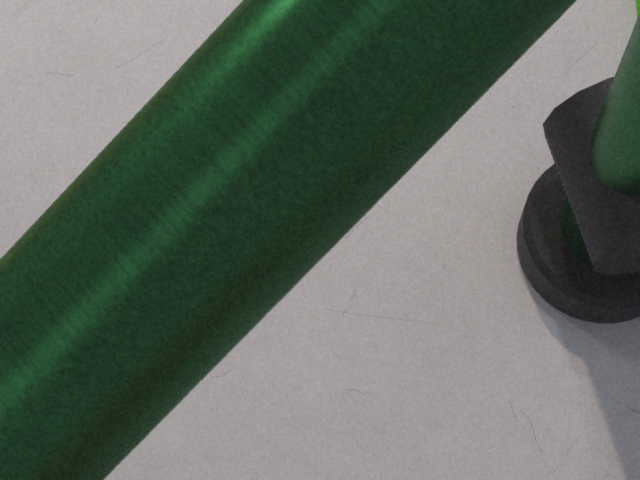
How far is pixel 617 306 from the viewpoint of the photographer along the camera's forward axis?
2.509 ft

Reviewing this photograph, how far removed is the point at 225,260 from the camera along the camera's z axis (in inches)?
12.34

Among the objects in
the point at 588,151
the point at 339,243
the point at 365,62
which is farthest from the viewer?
the point at 339,243

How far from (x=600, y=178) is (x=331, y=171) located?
397mm

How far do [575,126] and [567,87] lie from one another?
0.157 metres

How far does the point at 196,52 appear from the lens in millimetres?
328

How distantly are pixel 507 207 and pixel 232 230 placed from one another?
527 millimetres

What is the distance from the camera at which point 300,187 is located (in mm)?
310

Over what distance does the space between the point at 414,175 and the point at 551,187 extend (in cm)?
8.7

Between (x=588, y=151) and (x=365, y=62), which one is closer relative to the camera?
(x=365, y=62)

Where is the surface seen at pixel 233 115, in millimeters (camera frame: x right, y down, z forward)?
(-19, -28, 308)

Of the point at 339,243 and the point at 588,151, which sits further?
the point at 339,243

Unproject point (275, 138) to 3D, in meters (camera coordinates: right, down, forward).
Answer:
(-0.010, -0.023, 0.307)

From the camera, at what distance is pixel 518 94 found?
849 mm

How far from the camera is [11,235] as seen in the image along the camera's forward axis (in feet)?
2.676

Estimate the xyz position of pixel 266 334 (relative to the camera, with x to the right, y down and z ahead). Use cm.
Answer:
(-3.1, 5.4, 79.3)

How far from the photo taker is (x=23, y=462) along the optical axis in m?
0.323

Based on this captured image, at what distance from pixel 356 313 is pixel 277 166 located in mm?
494

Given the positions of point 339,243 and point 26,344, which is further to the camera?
point 339,243

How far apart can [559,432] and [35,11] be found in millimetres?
416

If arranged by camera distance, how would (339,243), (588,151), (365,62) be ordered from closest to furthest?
(365,62)
(588,151)
(339,243)

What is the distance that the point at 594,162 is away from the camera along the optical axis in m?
0.684

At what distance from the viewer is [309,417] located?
77.5 cm
